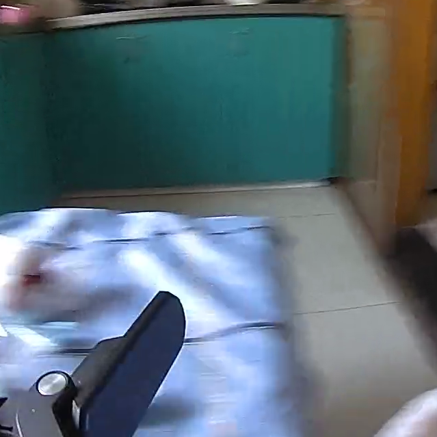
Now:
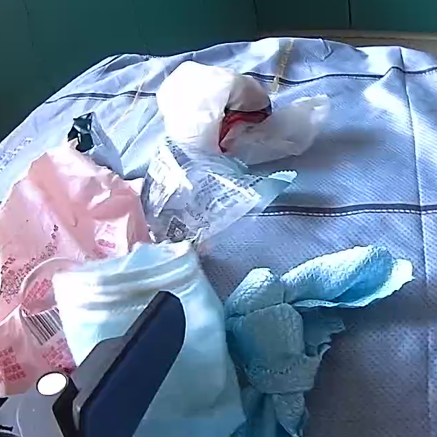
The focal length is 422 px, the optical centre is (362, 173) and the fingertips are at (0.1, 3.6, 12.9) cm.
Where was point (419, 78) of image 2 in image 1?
[169, 238]
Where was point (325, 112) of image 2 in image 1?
[92, 274]
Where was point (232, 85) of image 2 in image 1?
[21, 253]
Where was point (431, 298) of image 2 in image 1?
[173, 407]
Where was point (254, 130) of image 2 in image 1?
[38, 290]
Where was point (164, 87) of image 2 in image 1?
out of view
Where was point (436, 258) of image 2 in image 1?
[177, 378]
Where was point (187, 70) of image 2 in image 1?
out of view
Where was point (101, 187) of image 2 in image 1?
out of view
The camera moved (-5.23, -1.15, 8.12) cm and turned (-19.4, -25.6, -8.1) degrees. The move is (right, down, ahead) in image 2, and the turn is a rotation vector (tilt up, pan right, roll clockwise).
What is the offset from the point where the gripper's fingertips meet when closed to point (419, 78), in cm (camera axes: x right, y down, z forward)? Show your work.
In image 1: (169, 238)
Lens distortion: too large to triangulate
Estimated depth ≈ 35.8 cm
Right of the camera ≈ 5.0 cm
Down from the camera ≈ -8.2 cm
From the fingertips = (right, down, depth) - fingertips = (5.0, -8.2, 35.8) - (0.1, 3.6, 12.9) = (4.9, -11.8, 22.9) cm
Between the fingers? no
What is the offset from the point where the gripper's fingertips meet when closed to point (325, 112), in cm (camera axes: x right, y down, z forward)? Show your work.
In image 1: (92, 274)
Lens distortion: too large to triangulate
Estimated depth ≈ 29.7 cm
Right of the camera = (x - centre x) · depth / focal length = (325 - 362) · 29.7 / 422 = -2.6 cm
Down from the camera = (y - centre y) · depth / focal length = (112 - 173) · 29.7 / 422 = -4.3 cm
From the fingertips = (right, down, depth) - fingertips = (-2.6, -4.3, 29.7) - (0.1, 3.6, 12.9) = (-2.7, -7.9, 16.8) cm
Between the fingers? no
